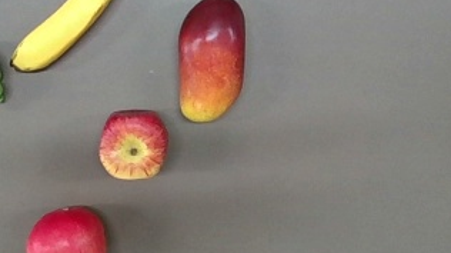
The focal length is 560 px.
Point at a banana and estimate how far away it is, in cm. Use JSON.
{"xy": [67, 23], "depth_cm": 52.2}
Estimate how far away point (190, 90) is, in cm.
51.8
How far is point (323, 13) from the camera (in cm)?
55.5
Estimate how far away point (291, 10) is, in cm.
55.4
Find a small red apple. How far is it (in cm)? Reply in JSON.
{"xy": [134, 136], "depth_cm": 50.5}
